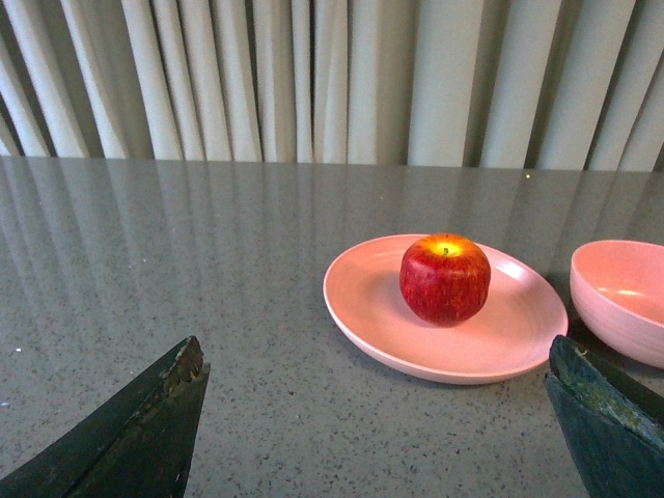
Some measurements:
Q1. Which edge of the apple, left or right as the camera sees it, should a person grab to hold it at the end farthest from the gripper?
A1. Right.

Q2. Which side of the gripper, right or left, faces toward the apple in the camera image?
A2. Right.

